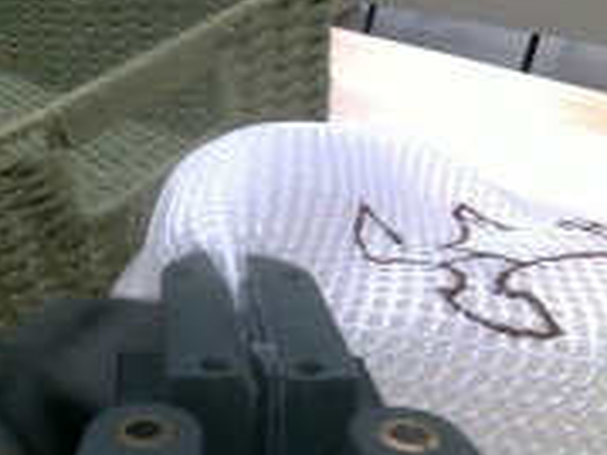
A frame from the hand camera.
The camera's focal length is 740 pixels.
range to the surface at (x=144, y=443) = 7 centimeters
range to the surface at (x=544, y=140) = 46 centimeters
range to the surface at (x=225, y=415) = 8 centimeters
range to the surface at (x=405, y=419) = 8 centimeters
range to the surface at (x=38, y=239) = 26 centimeters
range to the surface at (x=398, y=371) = 14 centimeters
